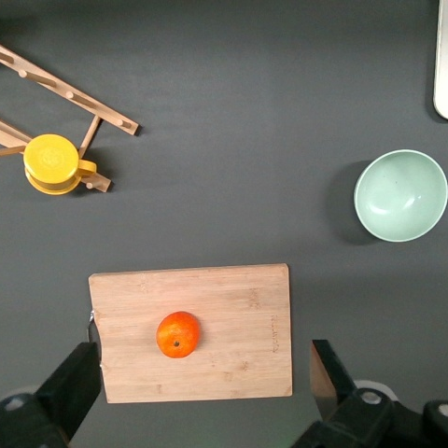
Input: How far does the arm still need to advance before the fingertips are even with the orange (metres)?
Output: That'd be 0.380 meters.
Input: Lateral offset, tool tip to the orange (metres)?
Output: It comes to 0.070 meters left.
